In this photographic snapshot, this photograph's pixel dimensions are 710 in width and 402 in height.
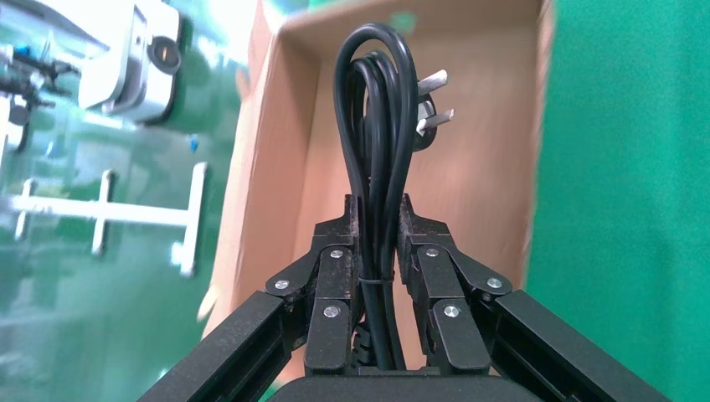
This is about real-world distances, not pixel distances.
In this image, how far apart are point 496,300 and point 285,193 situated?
0.216 metres

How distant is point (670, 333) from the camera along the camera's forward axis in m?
0.178

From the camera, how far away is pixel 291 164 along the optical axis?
295 mm

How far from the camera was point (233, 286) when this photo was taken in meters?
0.259

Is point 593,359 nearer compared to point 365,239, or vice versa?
point 593,359

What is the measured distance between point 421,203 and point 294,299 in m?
0.159

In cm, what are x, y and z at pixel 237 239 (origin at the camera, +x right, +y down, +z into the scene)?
(-8.6, 2.5, 26.4)

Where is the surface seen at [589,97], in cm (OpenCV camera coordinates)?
(13.2, -6.1, 20.3)

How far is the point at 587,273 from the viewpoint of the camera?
0.198 meters

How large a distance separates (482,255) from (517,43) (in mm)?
132

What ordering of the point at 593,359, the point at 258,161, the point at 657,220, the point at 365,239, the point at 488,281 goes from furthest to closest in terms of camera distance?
the point at 258,161 > the point at 657,220 > the point at 365,239 > the point at 488,281 > the point at 593,359

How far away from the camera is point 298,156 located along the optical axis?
0.989ft

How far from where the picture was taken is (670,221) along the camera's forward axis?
17.9 cm

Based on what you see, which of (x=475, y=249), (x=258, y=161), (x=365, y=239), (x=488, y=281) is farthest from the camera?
(x=258, y=161)

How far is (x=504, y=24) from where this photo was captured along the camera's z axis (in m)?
0.224

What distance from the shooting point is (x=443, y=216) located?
0.240m

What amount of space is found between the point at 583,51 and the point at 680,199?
0.095 metres

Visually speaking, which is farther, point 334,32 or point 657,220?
point 334,32

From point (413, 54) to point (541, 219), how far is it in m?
0.144

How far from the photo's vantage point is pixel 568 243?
20.4 centimetres

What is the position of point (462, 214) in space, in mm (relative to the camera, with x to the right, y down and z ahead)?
(68, 6, 232)

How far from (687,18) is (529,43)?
0.072 m
